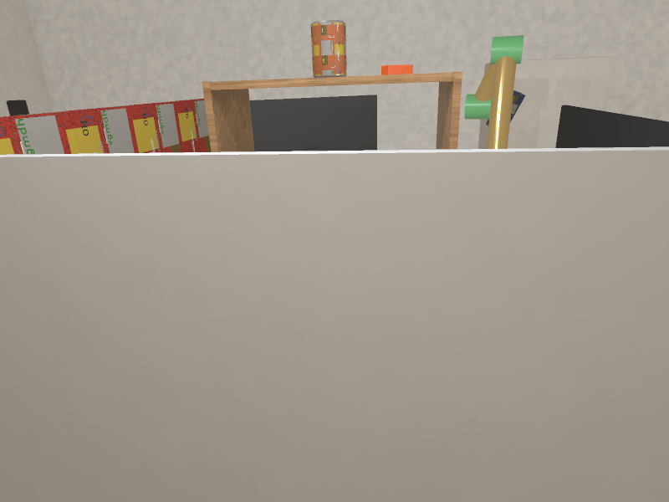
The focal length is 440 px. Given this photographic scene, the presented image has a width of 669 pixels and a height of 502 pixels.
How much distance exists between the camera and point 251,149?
1.11 m

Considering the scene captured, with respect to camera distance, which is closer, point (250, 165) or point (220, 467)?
point (250, 165)

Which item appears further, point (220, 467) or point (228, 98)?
point (228, 98)

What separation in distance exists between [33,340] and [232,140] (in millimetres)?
554

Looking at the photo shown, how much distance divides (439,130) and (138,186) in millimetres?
717

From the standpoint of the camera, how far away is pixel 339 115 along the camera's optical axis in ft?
5.30

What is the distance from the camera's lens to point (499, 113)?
157.9 centimetres

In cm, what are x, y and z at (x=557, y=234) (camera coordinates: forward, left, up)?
(44.7, -22.6, 1.7)

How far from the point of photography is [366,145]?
66.12 inches

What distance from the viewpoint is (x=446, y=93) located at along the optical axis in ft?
2.94

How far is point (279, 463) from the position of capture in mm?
623

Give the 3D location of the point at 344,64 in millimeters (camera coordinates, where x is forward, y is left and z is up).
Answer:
(945, -22, 402)

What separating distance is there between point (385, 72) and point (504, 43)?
817 millimetres

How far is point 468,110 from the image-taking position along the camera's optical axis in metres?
1.71

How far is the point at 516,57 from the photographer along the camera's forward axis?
1547 millimetres

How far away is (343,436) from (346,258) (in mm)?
256

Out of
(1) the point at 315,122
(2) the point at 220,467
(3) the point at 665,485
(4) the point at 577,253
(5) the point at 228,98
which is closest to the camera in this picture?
(4) the point at 577,253
